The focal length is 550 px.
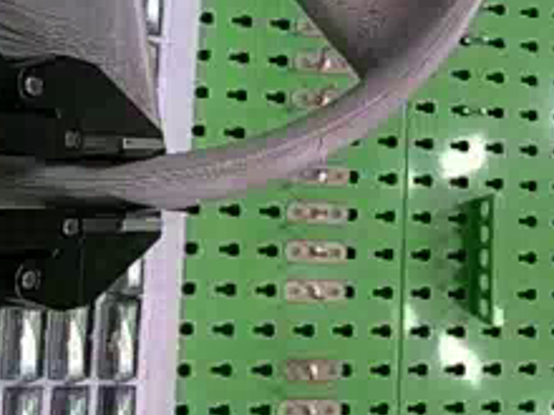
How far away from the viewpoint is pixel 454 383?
2.275 ft

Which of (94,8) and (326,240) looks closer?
(94,8)

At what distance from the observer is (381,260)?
2.309 feet

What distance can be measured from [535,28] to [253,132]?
42.1 cm

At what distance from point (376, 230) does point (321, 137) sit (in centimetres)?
57.0

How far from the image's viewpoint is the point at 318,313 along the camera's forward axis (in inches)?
27.78

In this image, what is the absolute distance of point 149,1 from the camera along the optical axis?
1.869ft

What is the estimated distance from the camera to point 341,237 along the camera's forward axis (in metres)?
0.71

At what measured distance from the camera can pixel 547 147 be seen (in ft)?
2.30

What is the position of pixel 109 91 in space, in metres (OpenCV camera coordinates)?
(-0.039, -0.028, 0.139)

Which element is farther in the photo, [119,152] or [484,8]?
[484,8]

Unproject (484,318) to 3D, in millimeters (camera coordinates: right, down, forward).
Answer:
(256, 138, 644)

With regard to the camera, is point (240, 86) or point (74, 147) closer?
point (74, 147)

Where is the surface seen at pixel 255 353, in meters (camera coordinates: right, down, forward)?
(-0.023, 0.183, 0.706)

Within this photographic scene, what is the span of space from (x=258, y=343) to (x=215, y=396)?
81mm

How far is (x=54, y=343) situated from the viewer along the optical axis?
21.79 inches

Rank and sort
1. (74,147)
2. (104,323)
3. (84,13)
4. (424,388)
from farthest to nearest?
(424,388) → (104,323) → (84,13) → (74,147)

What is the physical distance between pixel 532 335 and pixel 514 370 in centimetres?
5.4

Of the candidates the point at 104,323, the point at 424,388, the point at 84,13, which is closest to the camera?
the point at 84,13

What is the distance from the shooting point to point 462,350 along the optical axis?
2.280 feet

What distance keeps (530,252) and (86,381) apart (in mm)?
544

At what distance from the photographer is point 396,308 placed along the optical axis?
0.70 metres

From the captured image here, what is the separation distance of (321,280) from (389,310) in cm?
9.7
